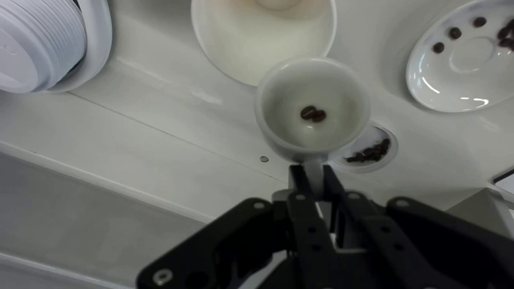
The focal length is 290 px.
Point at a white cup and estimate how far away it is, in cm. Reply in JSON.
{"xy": [307, 81], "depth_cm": 18.3}
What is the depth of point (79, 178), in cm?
44.4
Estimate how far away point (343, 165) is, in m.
0.411
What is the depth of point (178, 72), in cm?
35.0
